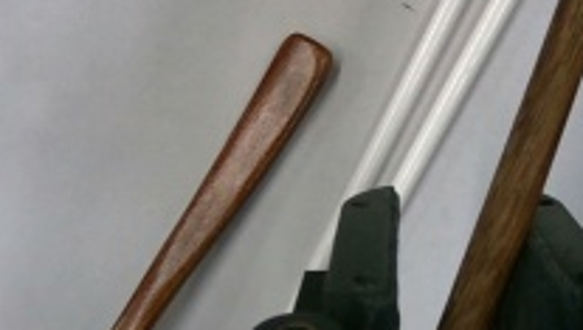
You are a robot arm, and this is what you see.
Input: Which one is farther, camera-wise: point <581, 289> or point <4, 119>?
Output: Point <4, 119>.
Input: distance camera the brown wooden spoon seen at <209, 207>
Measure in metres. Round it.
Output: 0.17 metres.
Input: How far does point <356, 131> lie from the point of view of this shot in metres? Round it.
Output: 0.17 metres.
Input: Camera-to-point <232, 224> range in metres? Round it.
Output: 0.18 metres.
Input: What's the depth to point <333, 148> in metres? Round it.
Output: 0.18 metres.
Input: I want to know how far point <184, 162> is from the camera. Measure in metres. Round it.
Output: 0.18 metres.
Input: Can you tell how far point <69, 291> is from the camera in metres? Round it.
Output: 0.18 metres.
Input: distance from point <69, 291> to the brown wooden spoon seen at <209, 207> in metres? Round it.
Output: 0.05 metres.
